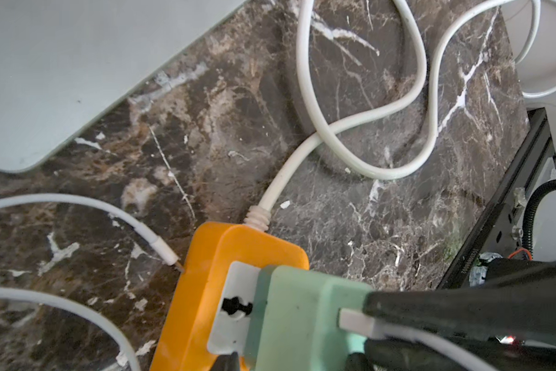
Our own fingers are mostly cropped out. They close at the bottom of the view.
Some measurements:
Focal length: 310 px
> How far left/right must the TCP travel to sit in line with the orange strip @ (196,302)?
Probably 3.5 cm to the left.
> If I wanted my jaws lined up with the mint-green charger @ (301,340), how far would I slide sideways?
About 0.4 cm to the right.
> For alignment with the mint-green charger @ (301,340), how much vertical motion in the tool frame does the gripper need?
0.5 cm up.
